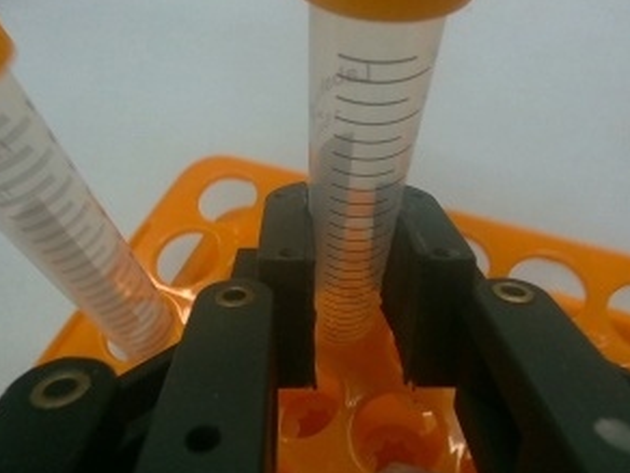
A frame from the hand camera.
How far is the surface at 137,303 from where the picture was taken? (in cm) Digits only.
10.5
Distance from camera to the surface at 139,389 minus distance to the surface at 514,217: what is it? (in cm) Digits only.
-11.5
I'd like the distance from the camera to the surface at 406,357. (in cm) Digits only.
8.4
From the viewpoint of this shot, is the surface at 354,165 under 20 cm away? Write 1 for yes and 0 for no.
1
